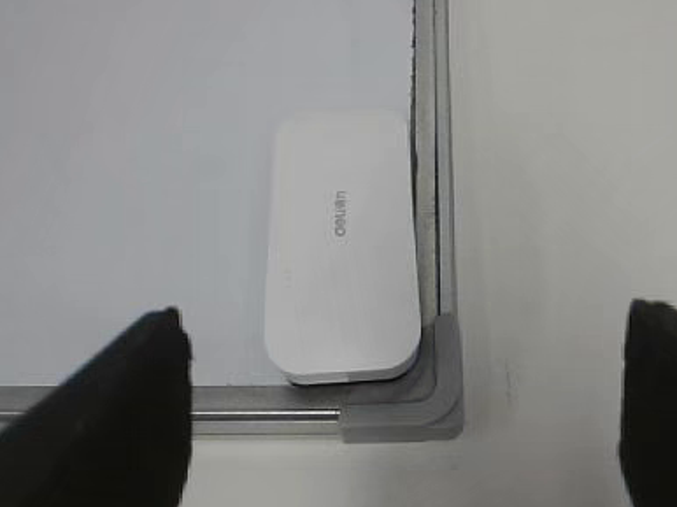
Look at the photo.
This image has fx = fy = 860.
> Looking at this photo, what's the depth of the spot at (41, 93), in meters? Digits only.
0.466
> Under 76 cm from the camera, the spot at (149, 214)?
yep
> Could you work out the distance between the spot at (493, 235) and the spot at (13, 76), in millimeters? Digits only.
274
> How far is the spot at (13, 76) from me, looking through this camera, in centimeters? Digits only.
47.6
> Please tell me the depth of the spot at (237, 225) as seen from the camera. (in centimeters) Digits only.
40.5
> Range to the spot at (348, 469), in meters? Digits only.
0.345
